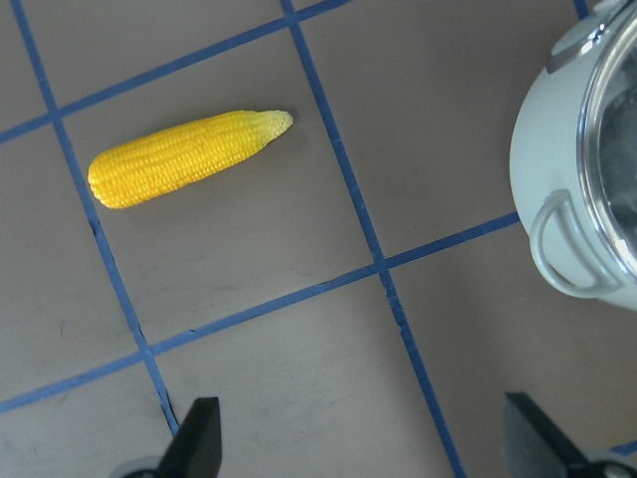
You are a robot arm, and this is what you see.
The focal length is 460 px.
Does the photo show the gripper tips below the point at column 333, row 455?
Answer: No.
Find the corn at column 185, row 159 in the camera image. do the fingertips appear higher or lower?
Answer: Lower.
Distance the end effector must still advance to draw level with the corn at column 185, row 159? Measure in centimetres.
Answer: 23.8 centimetres.
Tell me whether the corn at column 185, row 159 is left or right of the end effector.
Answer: Left.
